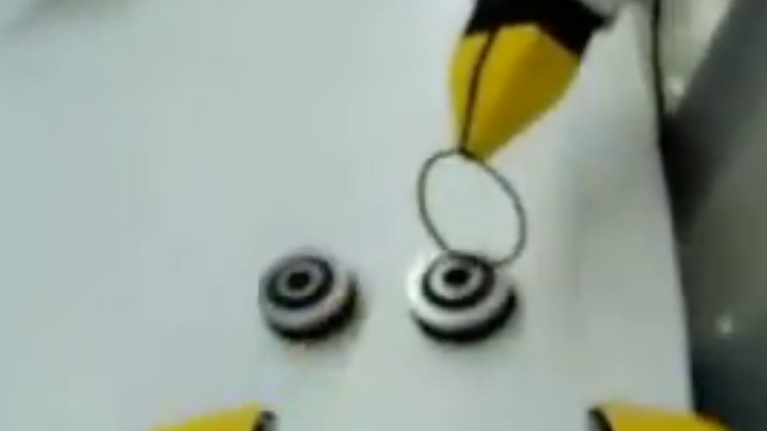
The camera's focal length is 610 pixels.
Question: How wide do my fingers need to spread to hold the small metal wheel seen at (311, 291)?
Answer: Probably around 4.2 cm.

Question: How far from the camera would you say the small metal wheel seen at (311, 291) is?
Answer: 24.3 cm or so.

